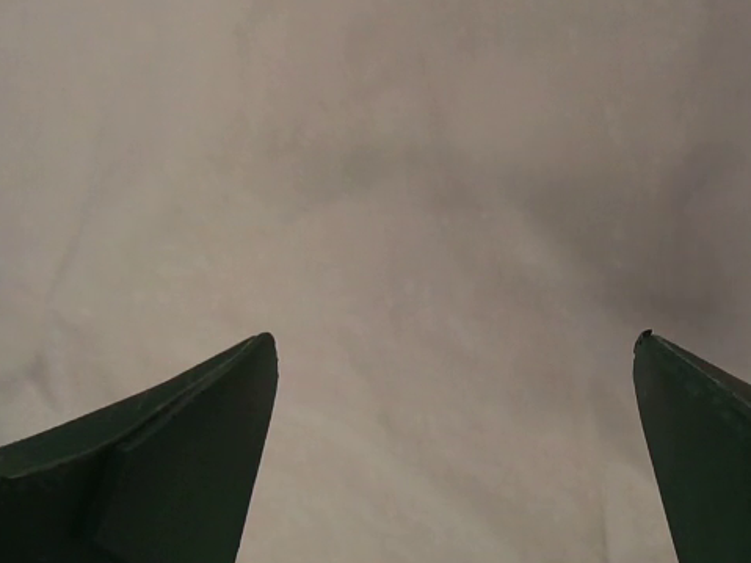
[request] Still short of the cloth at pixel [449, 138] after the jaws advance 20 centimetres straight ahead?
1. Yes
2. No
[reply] 2.
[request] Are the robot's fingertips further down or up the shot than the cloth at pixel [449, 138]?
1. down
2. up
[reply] 1.
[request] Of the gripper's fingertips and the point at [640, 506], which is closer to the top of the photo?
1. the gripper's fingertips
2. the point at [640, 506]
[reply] 1.
